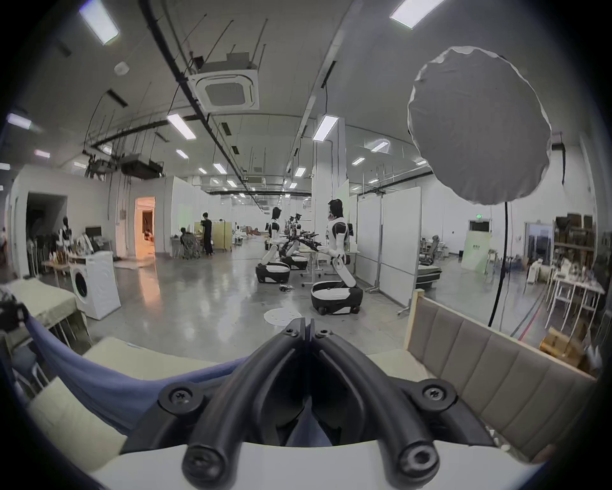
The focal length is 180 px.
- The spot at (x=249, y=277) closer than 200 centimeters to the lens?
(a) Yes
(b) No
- (b) No
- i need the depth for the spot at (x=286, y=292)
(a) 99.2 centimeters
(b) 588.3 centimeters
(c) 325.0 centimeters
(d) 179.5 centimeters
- (c) 325.0 centimeters
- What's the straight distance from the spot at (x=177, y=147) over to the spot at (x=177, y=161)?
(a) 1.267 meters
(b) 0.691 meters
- (b) 0.691 meters
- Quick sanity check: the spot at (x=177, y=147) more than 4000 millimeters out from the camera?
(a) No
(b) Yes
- (b) Yes
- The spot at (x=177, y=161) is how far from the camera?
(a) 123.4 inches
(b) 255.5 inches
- (b) 255.5 inches
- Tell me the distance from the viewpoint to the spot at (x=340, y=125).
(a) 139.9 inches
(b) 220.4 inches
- (b) 220.4 inches
